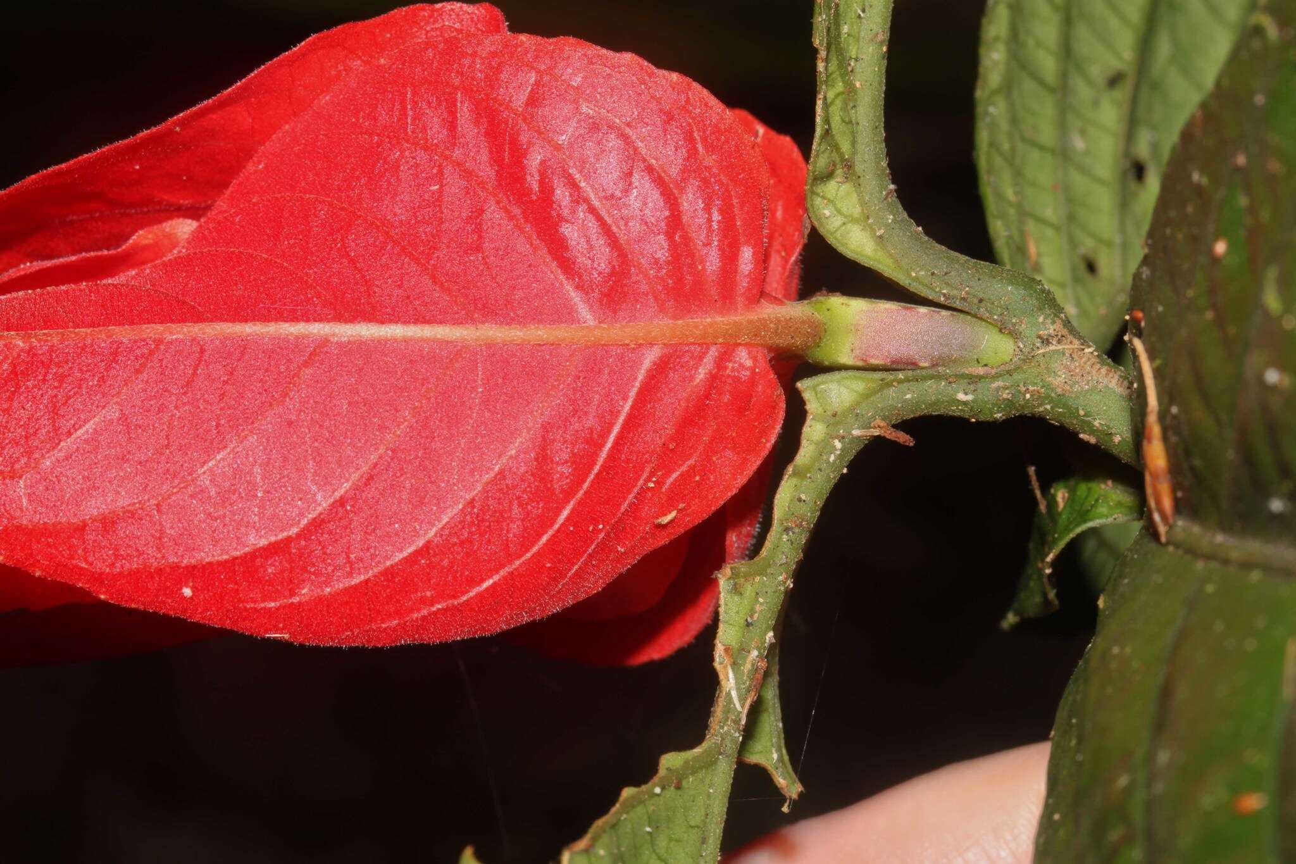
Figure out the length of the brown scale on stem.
12 mm

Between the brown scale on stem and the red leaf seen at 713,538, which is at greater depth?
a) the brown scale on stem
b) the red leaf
b

